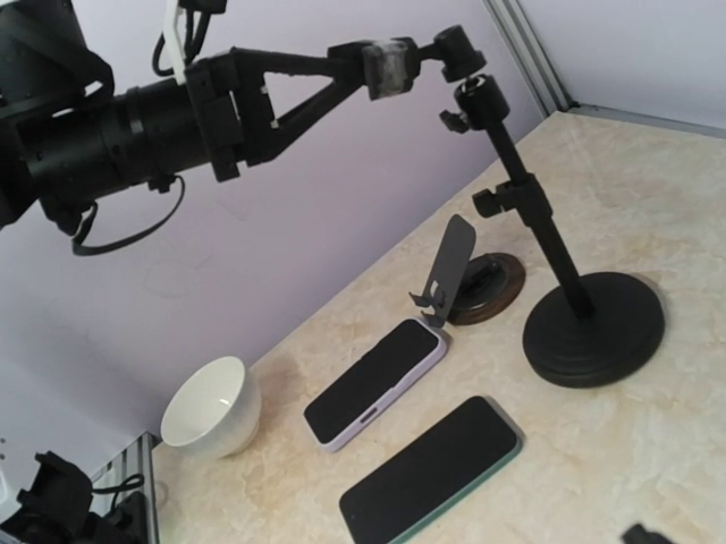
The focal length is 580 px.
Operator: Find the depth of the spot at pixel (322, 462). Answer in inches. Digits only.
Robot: 20.3
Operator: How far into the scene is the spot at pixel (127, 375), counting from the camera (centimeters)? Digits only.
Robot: 71.8
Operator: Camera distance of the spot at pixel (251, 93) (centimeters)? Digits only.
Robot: 31.6
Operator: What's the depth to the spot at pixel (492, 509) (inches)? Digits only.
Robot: 14.9
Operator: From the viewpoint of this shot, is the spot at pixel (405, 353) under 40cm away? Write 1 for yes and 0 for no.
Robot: 0
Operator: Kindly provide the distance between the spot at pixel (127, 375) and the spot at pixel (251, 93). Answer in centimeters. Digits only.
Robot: 52.3
